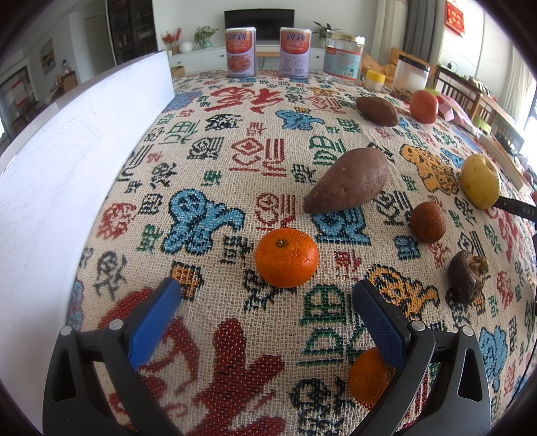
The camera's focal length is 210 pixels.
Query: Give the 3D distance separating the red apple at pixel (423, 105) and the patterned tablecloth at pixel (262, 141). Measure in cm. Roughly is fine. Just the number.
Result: 32
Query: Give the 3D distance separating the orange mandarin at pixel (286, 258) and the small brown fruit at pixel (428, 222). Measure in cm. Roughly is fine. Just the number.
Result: 11
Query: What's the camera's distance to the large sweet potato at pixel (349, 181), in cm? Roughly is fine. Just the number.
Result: 12
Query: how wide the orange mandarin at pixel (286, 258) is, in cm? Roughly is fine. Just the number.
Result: 3
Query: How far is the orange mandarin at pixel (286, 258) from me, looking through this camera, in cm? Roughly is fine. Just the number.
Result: 10
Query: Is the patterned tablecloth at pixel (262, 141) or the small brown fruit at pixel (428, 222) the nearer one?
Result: small brown fruit
